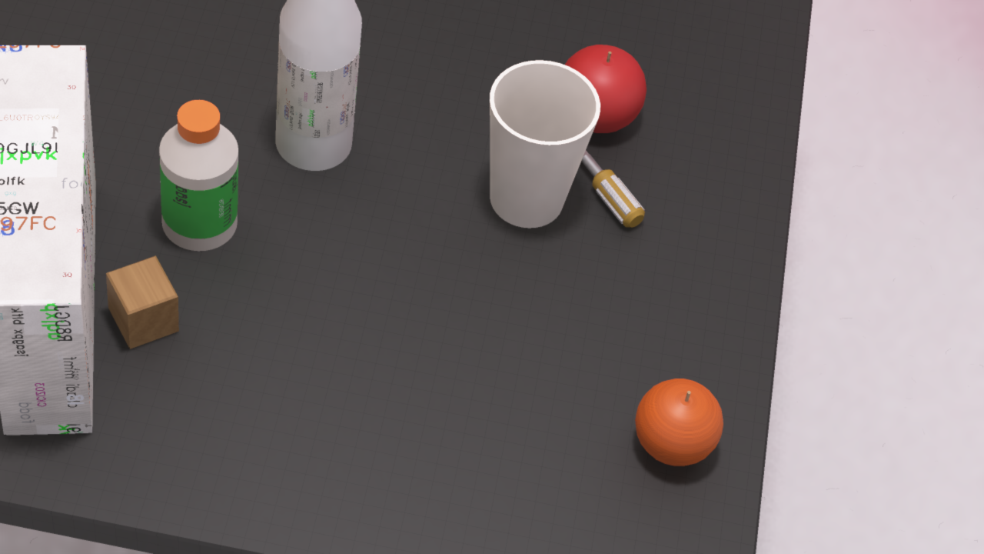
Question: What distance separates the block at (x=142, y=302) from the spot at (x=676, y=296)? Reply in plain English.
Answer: Estimated: 1.3 feet.

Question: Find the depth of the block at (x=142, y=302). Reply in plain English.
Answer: 4.8 feet, roughly.

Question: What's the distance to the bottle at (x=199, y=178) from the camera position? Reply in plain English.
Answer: Depth: 4.9 feet.

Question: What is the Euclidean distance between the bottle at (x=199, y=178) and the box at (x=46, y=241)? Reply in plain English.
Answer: About 0.5 feet.

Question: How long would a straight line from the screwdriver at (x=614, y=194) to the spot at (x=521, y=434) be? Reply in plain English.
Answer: I get 0.7 feet.

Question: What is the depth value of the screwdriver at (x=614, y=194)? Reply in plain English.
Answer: About 5.3 feet.

